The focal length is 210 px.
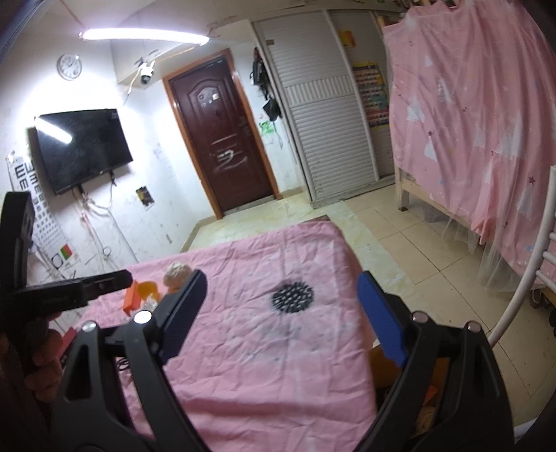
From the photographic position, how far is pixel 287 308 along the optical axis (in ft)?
0.757

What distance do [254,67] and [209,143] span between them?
115.9cm

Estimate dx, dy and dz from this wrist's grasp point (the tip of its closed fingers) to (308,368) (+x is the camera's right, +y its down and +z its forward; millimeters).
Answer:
(22, 96, 27)

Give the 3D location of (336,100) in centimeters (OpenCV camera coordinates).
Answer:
(51.9, -112.1, 175.6)

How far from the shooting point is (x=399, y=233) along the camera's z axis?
4.619 ft

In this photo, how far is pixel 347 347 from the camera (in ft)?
0.539

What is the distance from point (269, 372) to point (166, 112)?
9.425ft

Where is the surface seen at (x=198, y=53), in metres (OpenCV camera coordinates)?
(-0.946, -1.899, 1.765)

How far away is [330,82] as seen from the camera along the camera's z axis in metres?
1.677

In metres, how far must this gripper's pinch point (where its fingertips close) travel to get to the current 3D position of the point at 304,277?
0.145

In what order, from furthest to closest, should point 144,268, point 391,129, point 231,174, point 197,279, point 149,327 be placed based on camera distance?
point 231,174 > point 391,129 > point 144,268 > point 197,279 > point 149,327

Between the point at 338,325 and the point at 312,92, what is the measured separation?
6.560 ft

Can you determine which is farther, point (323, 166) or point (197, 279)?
point (323, 166)

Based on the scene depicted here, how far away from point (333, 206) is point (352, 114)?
0.942m

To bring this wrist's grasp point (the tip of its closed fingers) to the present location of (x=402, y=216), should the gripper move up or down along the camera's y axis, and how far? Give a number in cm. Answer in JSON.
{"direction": "up", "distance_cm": 6.1}

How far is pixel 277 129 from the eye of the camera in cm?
233.7

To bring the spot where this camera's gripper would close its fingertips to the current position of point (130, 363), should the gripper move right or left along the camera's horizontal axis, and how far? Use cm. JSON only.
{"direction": "left", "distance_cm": 4.8}

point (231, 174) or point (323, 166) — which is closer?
point (323, 166)

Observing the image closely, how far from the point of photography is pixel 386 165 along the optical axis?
2095 mm

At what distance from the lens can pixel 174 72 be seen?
1.957 meters

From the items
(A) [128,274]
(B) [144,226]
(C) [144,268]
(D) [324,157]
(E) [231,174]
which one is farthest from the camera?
(E) [231,174]

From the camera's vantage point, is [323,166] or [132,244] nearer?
[132,244]

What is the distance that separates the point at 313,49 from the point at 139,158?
2.003m

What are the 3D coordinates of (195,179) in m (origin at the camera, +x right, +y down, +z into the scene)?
(-1.111, -0.517, 2.578)

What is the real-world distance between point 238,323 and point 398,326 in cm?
20.7

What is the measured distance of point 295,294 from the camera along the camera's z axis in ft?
0.812

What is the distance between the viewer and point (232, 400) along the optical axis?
0.133 m
